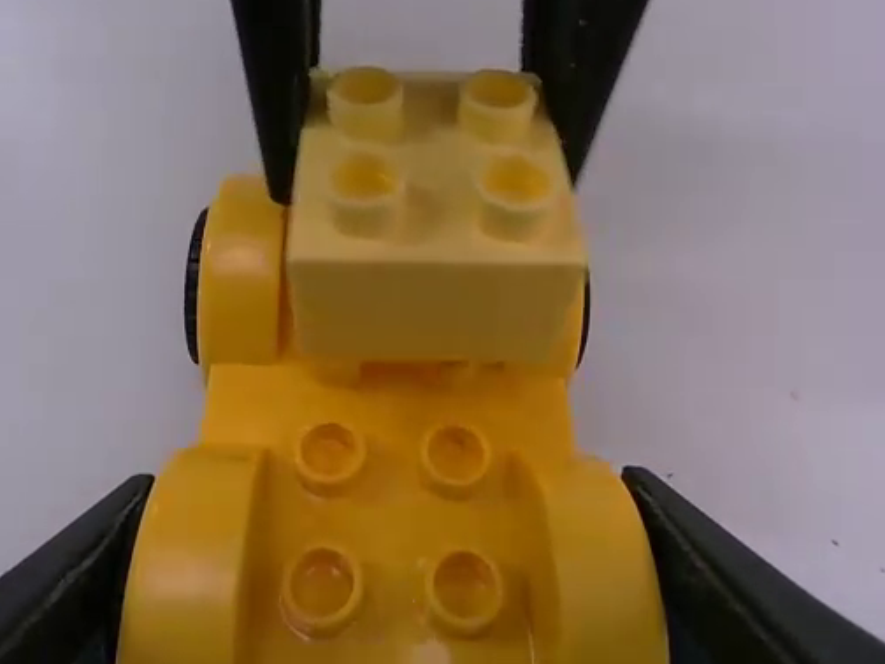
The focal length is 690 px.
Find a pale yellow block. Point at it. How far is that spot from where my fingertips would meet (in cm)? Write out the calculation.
Where the fingertips would meet: at (391, 512), depth ≈ 9.5 cm
Pale yellow block: at (438, 278), depth ≈ 7.6 cm
Forward = object depth − fingertip depth = 7.6 − 9.5 = -1.9 cm
Right of the fingertips ≈ 0.5 cm
Down from the fingertips ≈ -3.3 cm
Total distance = √(forward² + right² + down²) = √((-1.9)² + 0.5² + (-3.3)²) = 3.8 cm
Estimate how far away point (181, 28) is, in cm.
18.1
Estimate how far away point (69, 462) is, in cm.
10.7
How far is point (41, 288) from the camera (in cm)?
12.7
